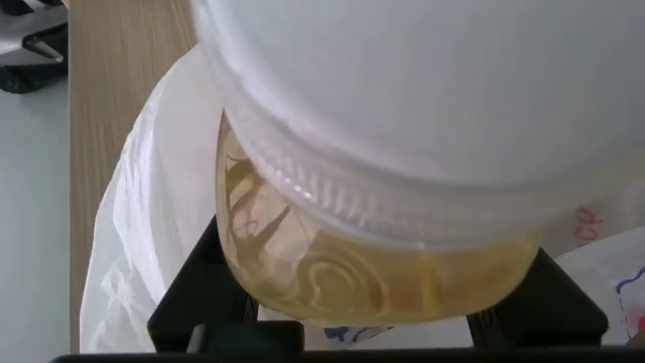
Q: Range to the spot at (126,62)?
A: Somewhere near 12.0 inches.
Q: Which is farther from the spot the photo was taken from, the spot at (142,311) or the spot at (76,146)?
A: The spot at (76,146) is more distant.
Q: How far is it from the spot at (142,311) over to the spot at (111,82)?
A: Looks like 9.7 inches.
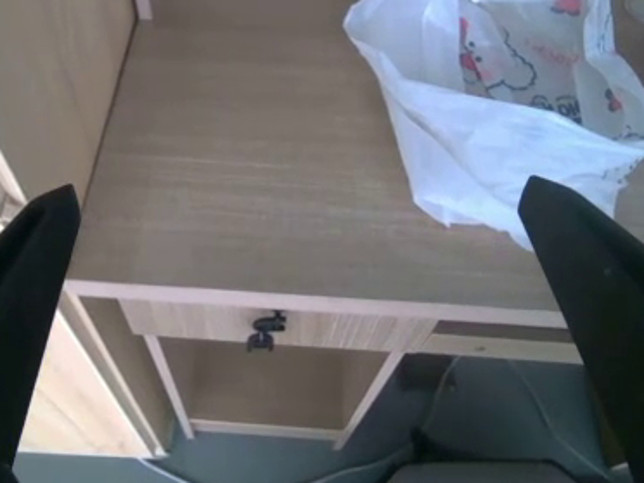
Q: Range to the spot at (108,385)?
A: Somewhere near 24.7 inches.
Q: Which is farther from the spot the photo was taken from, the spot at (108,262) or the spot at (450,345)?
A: The spot at (450,345) is more distant.
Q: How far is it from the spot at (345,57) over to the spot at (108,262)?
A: Looks like 13.1 inches.
